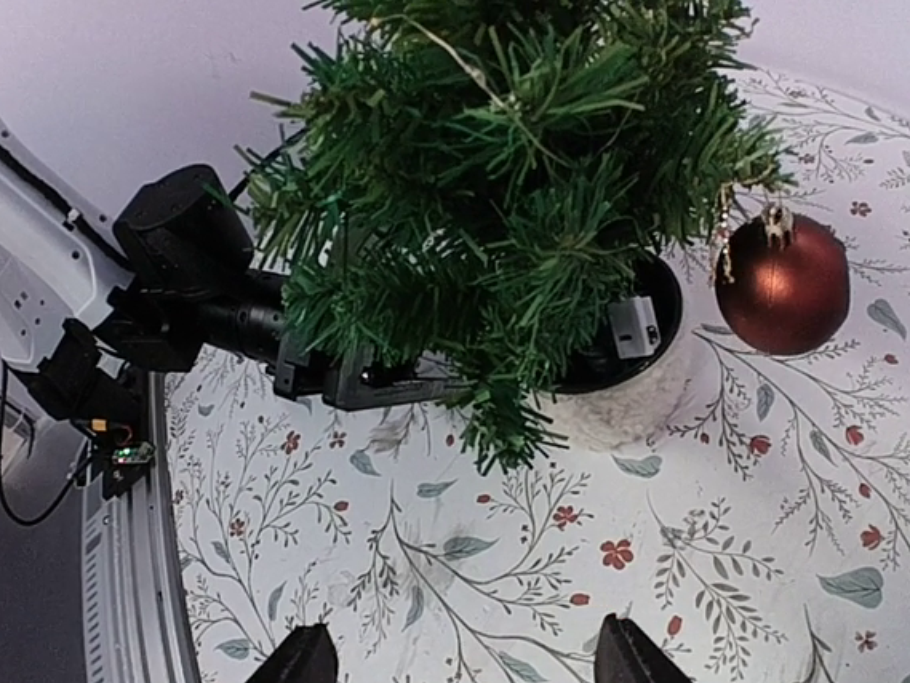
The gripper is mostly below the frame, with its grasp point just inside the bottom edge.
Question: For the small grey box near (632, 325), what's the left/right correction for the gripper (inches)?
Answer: I'd say 3.0 inches to the right.

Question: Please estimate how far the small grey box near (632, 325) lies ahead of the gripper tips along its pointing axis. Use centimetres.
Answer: The small grey box near (632, 325): 15.3 centimetres.

